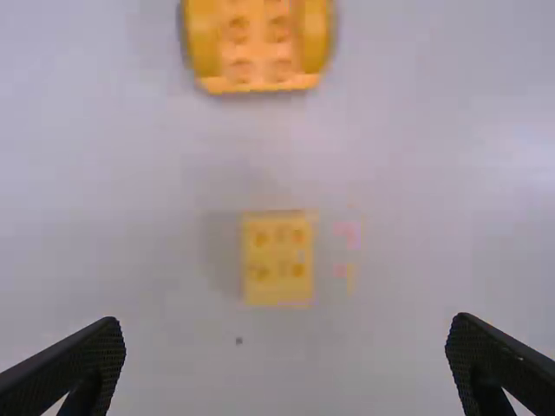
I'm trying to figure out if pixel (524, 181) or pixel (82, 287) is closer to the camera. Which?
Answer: pixel (82, 287)
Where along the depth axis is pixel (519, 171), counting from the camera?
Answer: 19.3 cm
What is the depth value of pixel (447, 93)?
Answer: 18.1 cm
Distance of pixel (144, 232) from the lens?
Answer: 16.9 cm
